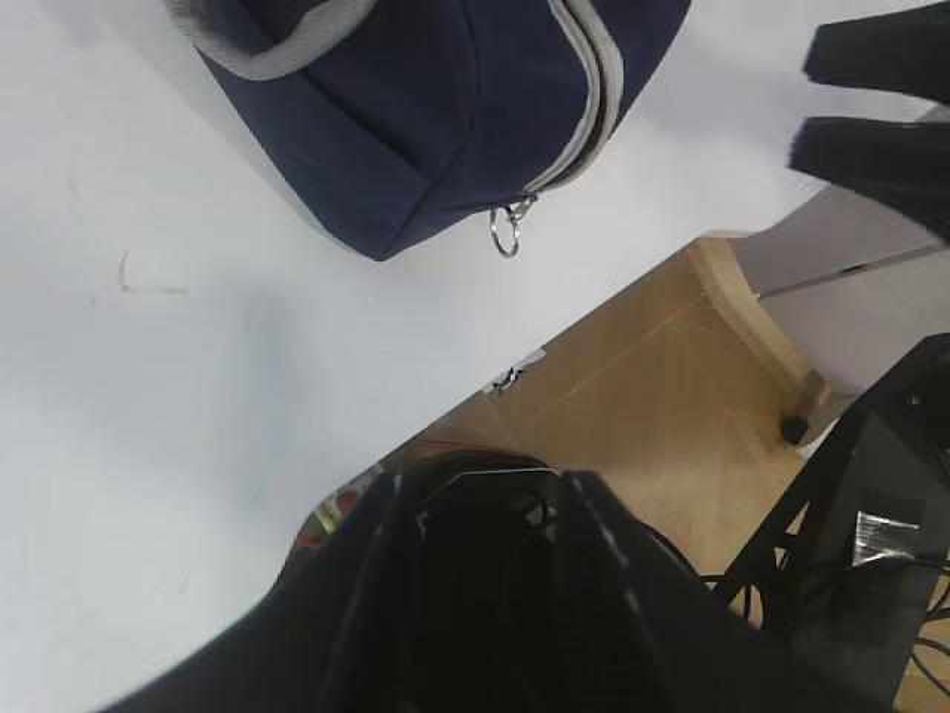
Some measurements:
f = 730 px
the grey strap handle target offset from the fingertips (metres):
left by 0.06; up by 0.08; forward by 0.16
